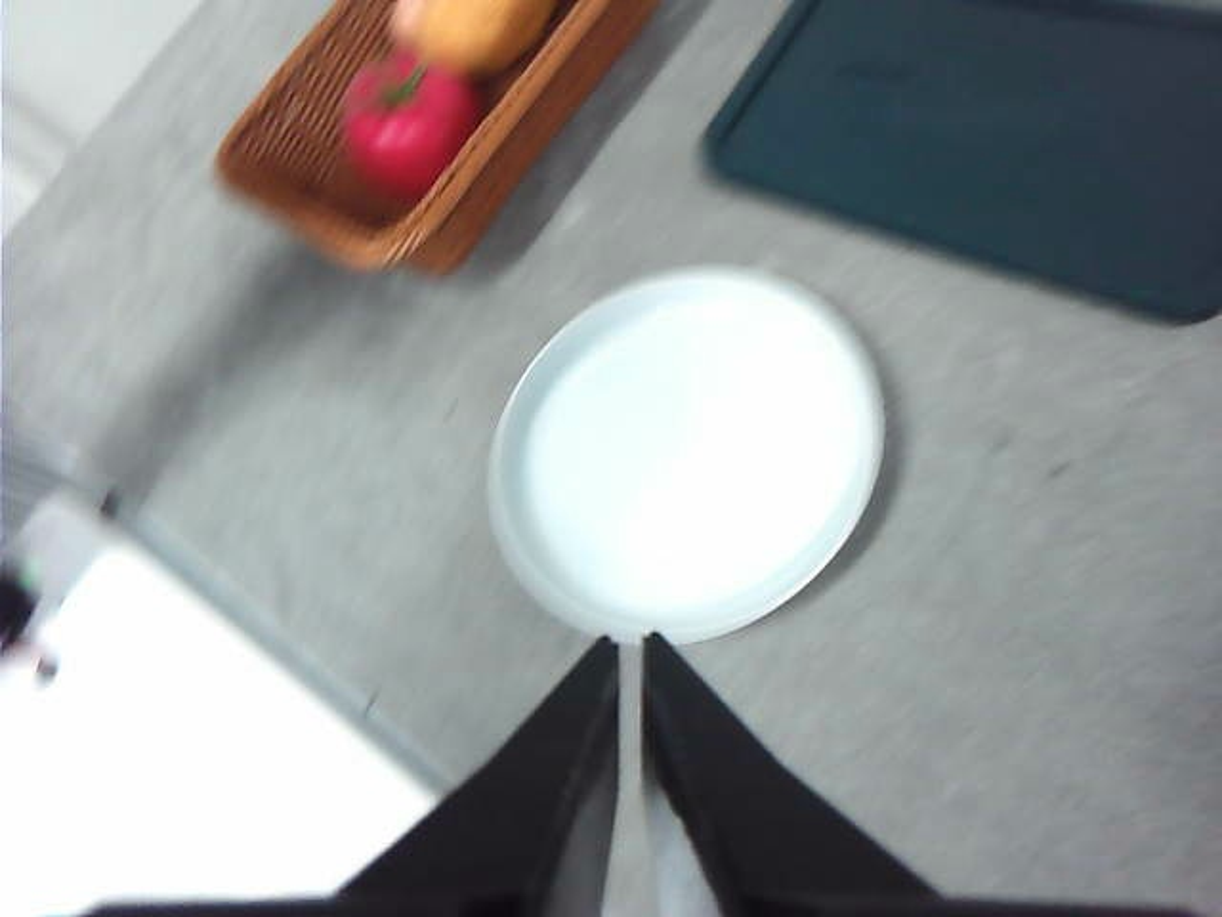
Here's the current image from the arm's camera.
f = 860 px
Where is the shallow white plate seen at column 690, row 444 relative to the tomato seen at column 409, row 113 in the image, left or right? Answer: right
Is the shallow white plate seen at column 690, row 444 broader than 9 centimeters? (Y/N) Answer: Y
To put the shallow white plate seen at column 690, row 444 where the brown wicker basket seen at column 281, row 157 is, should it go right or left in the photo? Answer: left
